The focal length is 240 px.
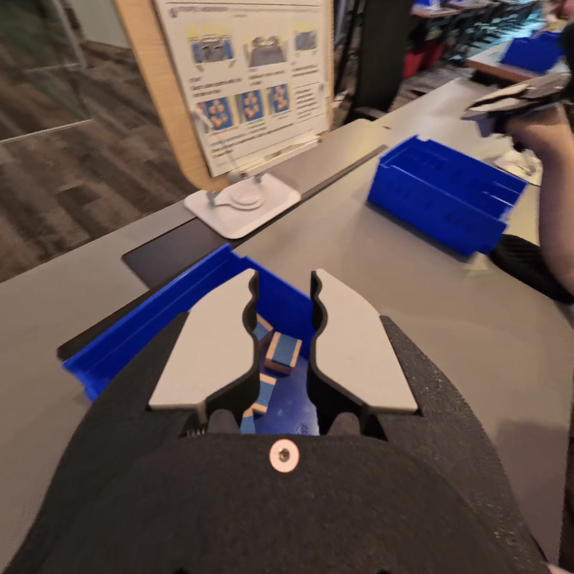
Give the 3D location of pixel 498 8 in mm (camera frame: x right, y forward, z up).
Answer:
(3976, 4521, 5233)

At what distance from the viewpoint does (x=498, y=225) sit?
445 mm

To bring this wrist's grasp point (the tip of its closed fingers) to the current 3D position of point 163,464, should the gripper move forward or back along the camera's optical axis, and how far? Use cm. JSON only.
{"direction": "back", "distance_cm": 9.7}

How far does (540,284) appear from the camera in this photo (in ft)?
1.60

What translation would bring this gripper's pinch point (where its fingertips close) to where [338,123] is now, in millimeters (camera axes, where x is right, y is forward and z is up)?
(542, 2396, 1719)

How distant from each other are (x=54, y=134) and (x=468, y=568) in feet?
9.44

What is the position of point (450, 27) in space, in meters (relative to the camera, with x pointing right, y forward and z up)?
(2.627, 3.872, 4.170)

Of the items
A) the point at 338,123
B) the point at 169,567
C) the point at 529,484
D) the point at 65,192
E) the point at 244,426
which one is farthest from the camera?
the point at 338,123

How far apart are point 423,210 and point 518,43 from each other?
182.0 centimetres

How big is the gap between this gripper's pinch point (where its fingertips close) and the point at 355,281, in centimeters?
33.3

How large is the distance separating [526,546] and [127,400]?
0.286ft

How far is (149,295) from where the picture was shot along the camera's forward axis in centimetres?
38.2

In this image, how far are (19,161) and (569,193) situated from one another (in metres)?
2.73

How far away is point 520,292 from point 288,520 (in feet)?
2.13

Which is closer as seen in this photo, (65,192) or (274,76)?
(274,76)

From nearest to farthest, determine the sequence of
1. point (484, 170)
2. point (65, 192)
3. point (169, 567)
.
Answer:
1. point (169, 567)
2. point (484, 170)
3. point (65, 192)

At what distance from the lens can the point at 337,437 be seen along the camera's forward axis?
0.174 feet

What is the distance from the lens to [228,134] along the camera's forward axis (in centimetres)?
33.4

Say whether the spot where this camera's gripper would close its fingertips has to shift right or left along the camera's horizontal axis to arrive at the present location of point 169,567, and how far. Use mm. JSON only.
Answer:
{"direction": "left", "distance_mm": 17}

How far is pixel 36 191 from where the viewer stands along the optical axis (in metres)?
1.50

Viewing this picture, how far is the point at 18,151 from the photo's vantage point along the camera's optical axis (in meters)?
1.71

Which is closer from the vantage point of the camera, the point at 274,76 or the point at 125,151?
the point at 274,76

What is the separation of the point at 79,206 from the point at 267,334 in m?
1.78

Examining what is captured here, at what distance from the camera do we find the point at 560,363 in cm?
40.4

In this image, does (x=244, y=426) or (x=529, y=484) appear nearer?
(x=244, y=426)

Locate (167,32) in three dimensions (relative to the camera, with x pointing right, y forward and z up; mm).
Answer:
(-123, 248, 262)

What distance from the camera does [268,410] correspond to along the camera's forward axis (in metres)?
0.31
